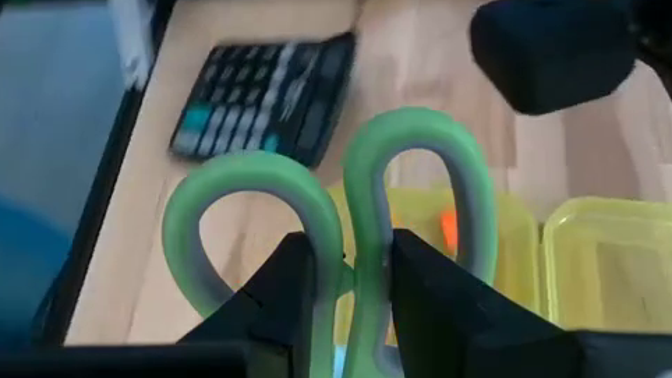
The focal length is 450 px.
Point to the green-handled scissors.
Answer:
(328, 208)

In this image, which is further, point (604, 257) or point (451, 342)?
point (604, 257)

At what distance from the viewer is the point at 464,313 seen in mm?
69

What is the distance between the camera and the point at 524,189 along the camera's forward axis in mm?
310

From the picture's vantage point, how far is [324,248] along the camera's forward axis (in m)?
0.103

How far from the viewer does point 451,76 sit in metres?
0.351

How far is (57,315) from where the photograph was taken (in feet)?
1.075

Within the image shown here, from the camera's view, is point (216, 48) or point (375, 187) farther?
point (216, 48)

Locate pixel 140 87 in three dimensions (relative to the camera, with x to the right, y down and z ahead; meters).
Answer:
(-0.179, -0.093, 0.400)

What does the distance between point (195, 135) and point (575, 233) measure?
274 mm

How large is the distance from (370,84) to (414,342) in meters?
0.301

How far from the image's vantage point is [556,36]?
151 millimetres

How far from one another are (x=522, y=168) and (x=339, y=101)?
0.133 metres

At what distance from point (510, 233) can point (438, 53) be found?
15.2 cm

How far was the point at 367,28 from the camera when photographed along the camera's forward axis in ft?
1.251

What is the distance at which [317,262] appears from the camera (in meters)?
0.103

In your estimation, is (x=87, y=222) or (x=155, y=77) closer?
(x=87, y=222)

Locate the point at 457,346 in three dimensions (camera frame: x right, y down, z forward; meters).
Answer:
(0.016, 0.021, 0.063)
